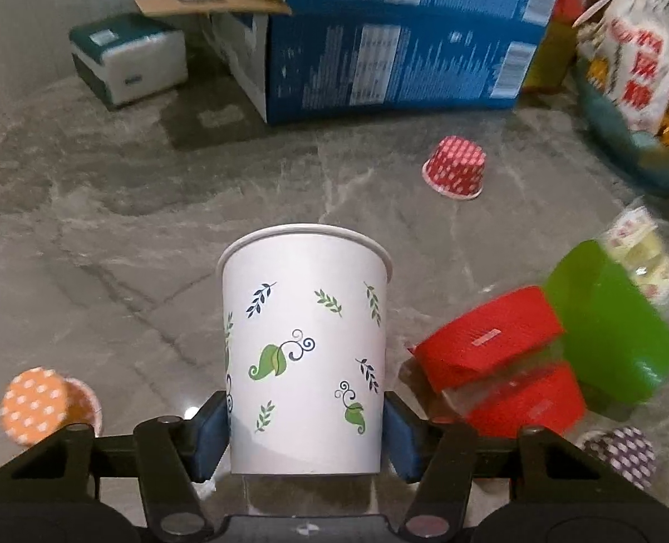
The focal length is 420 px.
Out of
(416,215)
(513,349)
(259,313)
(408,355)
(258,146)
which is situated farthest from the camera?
(258,146)

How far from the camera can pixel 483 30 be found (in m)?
0.33

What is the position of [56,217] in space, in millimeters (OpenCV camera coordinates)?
(-191, -41, 241)

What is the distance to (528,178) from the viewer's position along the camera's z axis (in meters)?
0.34

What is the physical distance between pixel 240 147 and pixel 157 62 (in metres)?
0.14

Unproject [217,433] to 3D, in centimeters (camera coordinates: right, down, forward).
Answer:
(-3.5, 4.8, 11.5)

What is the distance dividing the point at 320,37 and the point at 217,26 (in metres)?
0.14

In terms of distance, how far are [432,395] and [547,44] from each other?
463 mm

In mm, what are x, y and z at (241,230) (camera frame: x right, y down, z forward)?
(-57, -26, 251)

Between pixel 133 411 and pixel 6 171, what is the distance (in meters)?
0.26

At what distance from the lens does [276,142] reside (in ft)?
1.04

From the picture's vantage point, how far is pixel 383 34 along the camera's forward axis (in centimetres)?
29.9

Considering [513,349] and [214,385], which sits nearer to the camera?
[513,349]

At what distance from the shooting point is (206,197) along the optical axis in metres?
0.27

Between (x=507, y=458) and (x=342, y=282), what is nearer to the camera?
(x=507, y=458)

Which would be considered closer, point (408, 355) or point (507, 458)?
point (507, 458)

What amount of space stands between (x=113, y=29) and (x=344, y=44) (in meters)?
0.24

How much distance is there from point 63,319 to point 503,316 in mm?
221

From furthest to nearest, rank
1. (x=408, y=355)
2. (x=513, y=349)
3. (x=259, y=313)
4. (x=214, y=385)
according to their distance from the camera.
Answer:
(x=408, y=355), (x=214, y=385), (x=513, y=349), (x=259, y=313)

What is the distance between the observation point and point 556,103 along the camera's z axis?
48.5cm

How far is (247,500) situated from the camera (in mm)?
155

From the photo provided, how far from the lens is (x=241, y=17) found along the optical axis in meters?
0.29

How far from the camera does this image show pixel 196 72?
1.266 ft
